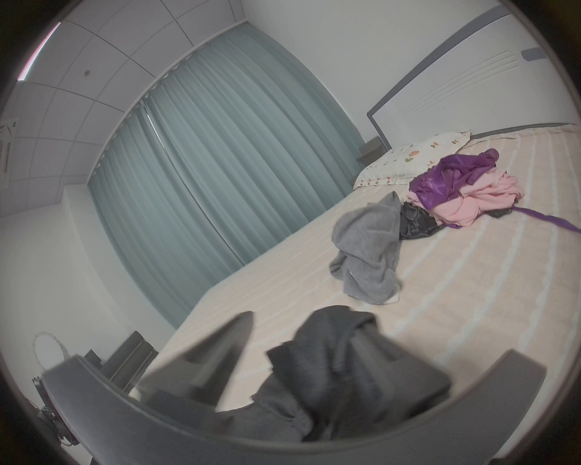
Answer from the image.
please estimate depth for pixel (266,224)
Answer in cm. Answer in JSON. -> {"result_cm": 146.8}
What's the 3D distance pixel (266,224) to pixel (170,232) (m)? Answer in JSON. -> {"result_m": 1.085}
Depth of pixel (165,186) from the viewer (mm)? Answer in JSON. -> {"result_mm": 1358}
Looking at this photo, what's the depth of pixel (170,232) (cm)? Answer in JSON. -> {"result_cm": 146.3}
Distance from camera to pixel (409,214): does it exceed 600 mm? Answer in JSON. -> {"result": false}
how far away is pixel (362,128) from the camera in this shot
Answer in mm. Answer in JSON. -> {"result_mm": 1198}
